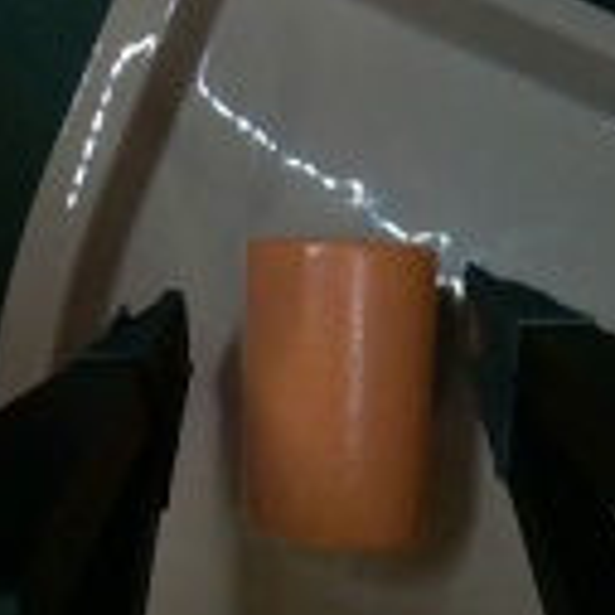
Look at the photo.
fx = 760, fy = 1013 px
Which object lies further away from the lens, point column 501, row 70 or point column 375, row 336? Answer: point column 501, row 70
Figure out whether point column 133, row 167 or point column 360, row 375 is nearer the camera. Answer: point column 360, row 375
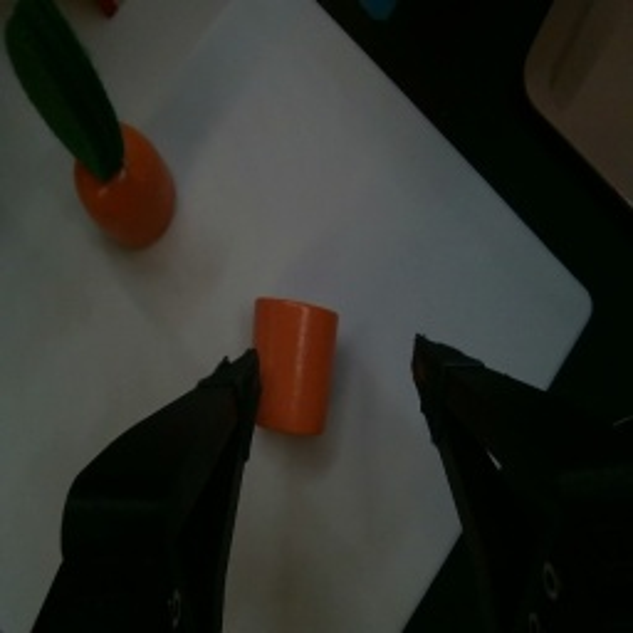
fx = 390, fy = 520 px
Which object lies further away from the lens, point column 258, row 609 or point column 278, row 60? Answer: point column 278, row 60
